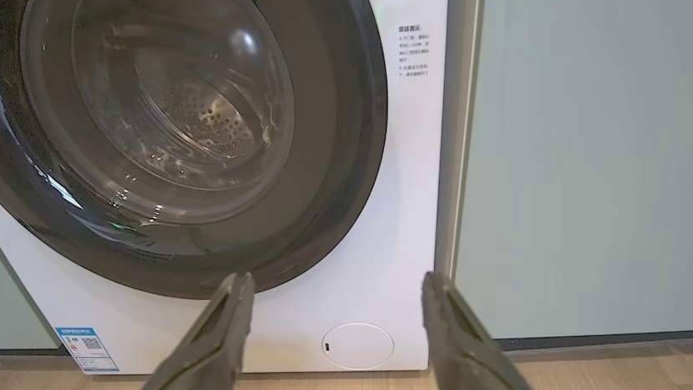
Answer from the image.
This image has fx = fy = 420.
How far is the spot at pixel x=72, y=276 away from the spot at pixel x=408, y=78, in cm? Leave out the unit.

54.0

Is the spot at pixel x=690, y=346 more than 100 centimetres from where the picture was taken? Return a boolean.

false

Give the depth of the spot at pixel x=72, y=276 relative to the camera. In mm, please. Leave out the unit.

583

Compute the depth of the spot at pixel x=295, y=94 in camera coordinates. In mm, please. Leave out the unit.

445

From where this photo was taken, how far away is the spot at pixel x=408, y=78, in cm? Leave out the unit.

45.1

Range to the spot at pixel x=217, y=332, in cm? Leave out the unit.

8.7

